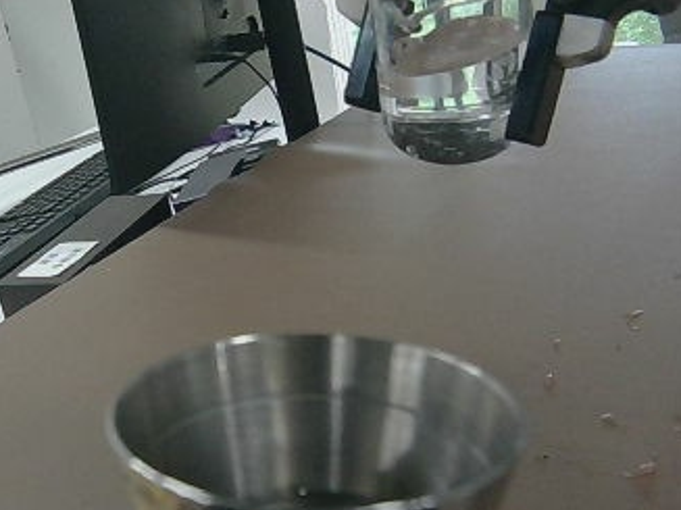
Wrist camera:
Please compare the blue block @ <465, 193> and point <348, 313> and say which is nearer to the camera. This photo doesn't show any blue block.
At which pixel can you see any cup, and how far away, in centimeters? <455, 28>, 26.2 cm
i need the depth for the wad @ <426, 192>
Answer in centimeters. I'd need a view that shows the wad, and this one doesn't.
